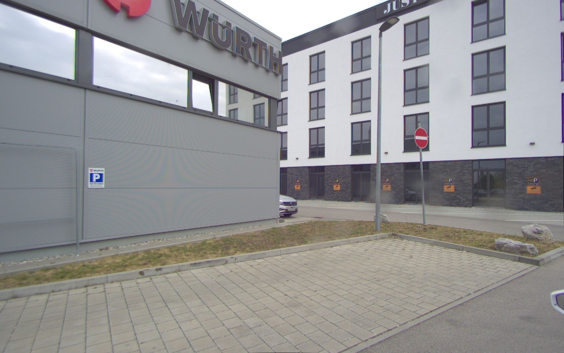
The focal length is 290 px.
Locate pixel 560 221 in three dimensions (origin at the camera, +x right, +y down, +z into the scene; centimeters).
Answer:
(1038, 153, 1086)

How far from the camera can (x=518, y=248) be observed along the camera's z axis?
230 inches

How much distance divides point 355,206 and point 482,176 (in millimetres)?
8220

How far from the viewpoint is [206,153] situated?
8248 mm

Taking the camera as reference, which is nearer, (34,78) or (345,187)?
(34,78)

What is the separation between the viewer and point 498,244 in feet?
20.1

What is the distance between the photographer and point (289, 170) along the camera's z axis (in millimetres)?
27086

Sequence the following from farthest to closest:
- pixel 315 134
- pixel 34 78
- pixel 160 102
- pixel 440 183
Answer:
pixel 315 134 → pixel 440 183 → pixel 160 102 → pixel 34 78

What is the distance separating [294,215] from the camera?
12.9 m

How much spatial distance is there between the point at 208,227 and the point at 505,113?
59.7 feet

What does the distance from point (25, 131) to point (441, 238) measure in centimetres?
897

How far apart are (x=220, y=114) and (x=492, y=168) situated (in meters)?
17.0

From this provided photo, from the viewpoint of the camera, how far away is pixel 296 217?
12155mm

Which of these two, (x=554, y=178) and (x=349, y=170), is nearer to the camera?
(x=554, y=178)

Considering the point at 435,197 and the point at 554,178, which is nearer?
the point at 554,178

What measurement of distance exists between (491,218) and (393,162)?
9844mm

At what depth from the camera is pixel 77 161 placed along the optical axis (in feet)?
19.1

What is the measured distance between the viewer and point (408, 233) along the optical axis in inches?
297

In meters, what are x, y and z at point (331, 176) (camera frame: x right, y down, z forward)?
(3.95, -0.13, 24.23)

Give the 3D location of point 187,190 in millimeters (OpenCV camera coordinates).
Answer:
(-2613, 301, 7786)

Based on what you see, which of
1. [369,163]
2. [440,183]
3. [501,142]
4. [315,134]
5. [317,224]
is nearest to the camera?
[317,224]

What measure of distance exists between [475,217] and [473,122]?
29.5 ft

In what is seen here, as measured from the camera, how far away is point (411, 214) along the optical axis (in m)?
13.1
